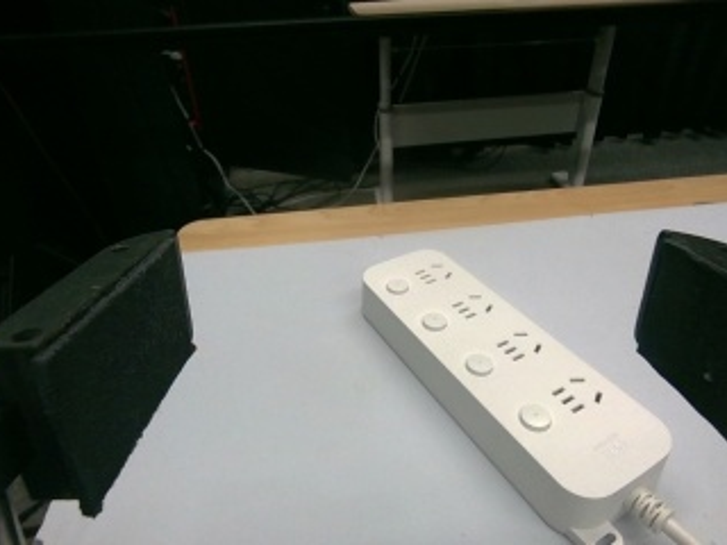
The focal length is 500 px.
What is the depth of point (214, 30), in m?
1.046
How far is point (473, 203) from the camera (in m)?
0.544
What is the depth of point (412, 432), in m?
0.274
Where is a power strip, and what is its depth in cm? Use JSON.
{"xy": [575, 443], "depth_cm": 23.0}
